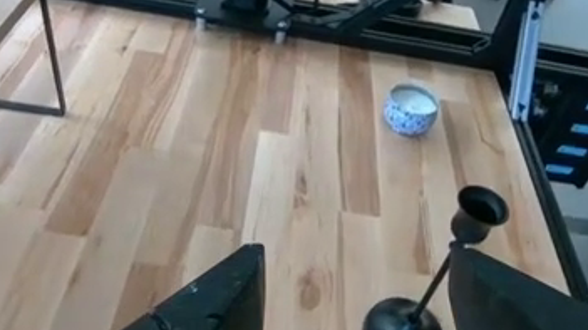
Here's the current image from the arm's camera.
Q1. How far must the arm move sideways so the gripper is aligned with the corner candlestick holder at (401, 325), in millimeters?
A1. Right by 62 mm.

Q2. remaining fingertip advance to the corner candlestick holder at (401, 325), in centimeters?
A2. 27.8 cm.

